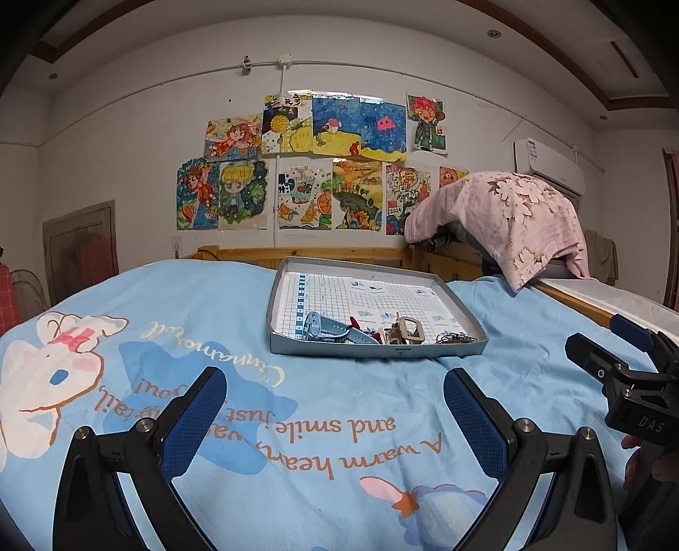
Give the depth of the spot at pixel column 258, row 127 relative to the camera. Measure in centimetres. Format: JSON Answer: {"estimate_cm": 107.6}
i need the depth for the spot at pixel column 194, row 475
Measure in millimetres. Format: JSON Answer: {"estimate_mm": 131}
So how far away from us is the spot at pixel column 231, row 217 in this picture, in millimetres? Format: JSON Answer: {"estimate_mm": 1189}
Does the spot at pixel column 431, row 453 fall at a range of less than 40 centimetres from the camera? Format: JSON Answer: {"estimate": true}
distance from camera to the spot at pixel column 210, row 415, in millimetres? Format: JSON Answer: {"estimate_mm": 87}
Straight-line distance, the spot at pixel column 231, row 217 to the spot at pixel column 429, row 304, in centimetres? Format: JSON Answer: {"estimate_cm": 106.4}
